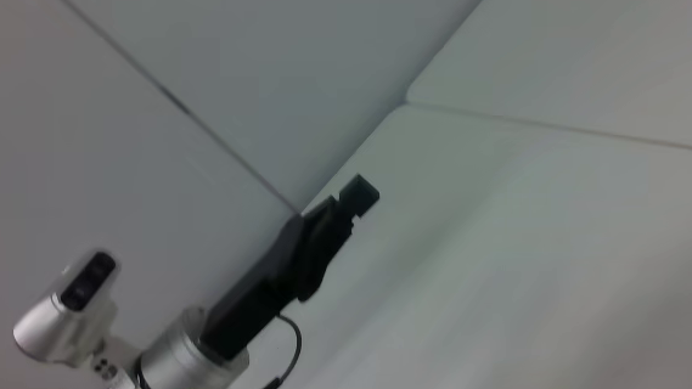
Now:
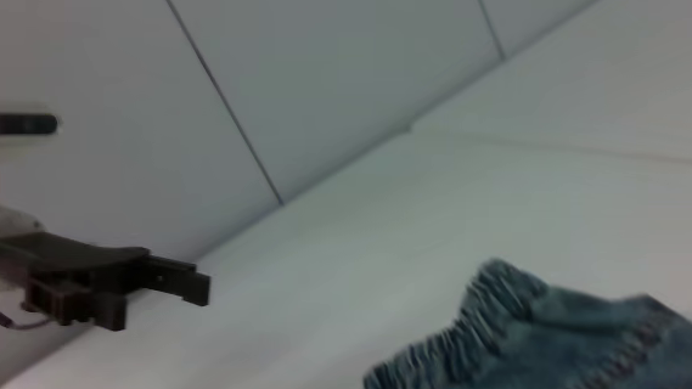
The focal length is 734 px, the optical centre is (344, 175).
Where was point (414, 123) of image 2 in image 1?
[410, 87]
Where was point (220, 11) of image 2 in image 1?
[174, 38]
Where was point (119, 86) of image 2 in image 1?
[93, 151]
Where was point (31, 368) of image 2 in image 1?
out of view
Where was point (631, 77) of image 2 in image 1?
[639, 13]
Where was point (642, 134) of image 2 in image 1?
[666, 107]
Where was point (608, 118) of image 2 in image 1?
[623, 81]
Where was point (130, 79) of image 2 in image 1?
[102, 140]
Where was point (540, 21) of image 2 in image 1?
out of view
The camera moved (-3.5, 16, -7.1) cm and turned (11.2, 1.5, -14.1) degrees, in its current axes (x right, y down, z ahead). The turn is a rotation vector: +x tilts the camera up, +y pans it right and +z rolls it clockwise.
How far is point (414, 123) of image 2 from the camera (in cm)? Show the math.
Same point in image 1: (410, 87)
Lens distortion: small
Corrected for the turn = (410, 87) rotated by (-11.2, -1.5, 14.1) degrees = (392, 246)
Parallax in y = 246 - 123 = 123 px
Pixels from centre = 246 - 175 = 71 px
Depth = (focal length * move down - pixels from centre * move ahead) / parallax = (734 * 16 - 71 * (-7.1)) / 123 = (11744 - (-504.1)) / 123 = 12248.1 / 123 = 99.6 cm
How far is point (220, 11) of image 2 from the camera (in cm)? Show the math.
Same point in image 1: (174, 38)
Lens distortion: small
Corrected for the turn = (174, 38) rotated by (-11.2, -1.5, 14.1) degrees = (178, 142)
Parallax in y = 142 - 11 = 131 px
Pixels from centre = 142 - 175 = -33 px
Depth = (focal length * move down - pixels from centre * move ahead) / parallax = (734 * 16 - (-33) * (-7.1)) / 131 = (11744 - 234.3) / 131 = 11509.7 / 131 = 87.9 cm
